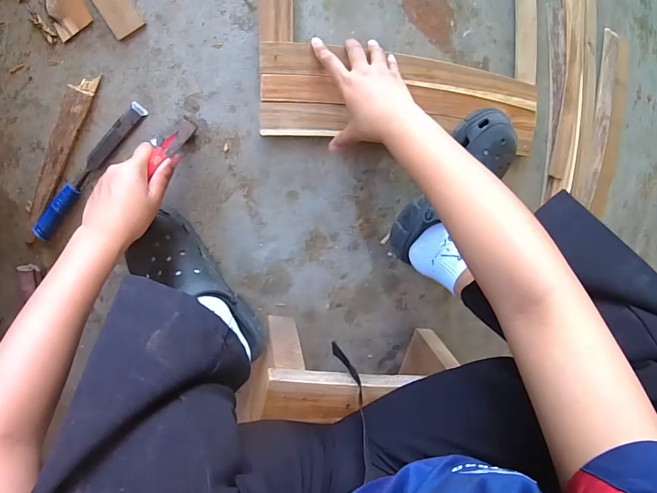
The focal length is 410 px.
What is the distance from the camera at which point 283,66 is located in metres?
0.47

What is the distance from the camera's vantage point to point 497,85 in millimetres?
545

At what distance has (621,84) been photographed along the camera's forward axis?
0.62 metres

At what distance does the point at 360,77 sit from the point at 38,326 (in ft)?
1.35

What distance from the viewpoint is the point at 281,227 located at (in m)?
0.58

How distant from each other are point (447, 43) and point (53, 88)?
547 mm

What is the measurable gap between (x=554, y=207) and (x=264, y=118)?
34.7 centimetres

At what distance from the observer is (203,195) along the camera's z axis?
0.53 metres

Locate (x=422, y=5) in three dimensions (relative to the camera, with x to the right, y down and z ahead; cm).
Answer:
(14.5, -34.1, 50.1)

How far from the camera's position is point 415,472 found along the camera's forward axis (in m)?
0.23

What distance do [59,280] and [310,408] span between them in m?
0.35

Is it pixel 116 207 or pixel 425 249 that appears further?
pixel 425 249

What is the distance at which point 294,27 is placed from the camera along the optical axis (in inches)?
18.74

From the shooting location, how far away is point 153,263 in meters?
0.49

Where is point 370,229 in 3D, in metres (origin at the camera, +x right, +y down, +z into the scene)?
(0.063, -0.026, 0.614)

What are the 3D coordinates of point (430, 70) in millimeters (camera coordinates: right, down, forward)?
(146, -241, 517)

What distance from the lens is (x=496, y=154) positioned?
0.49 meters

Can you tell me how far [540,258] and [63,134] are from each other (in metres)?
0.54

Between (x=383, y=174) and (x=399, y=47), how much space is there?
7.36 inches

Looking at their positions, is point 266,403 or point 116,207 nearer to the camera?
point 116,207

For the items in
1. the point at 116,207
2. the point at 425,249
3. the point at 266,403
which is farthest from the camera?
the point at 425,249

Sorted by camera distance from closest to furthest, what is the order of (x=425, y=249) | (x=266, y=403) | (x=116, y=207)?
(x=116, y=207) → (x=266, y=403) → (x=425, y=249)
